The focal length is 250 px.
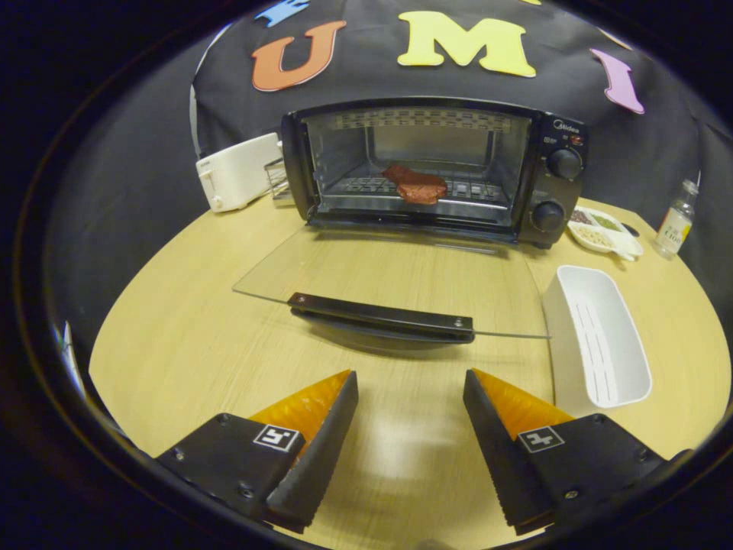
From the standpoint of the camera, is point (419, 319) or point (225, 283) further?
point (225, 283)

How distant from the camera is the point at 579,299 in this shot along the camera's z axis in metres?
0.181

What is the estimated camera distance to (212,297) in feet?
0.892

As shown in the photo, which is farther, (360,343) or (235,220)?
(235,220)

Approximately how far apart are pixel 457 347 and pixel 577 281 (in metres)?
0.145

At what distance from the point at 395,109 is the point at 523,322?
0.277m

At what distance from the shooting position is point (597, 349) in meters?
0.137

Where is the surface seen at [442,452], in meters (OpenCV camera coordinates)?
(0.042, 0.137, 0.116)

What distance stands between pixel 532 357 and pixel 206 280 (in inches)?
15.88

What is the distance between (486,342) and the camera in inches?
7.10

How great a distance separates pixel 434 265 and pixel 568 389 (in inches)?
7.73

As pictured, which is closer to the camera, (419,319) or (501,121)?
(419,319)

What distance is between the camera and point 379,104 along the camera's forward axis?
0.642 ft

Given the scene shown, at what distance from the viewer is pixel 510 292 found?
0.216 metres

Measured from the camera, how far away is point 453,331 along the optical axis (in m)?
0.143

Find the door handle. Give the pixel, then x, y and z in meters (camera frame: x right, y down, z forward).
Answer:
[381, 317], at (0.009, 0.031, 0.156)

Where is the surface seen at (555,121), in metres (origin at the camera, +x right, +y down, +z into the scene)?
(0.167, -0.176, 0.133)

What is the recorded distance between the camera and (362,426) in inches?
5.65
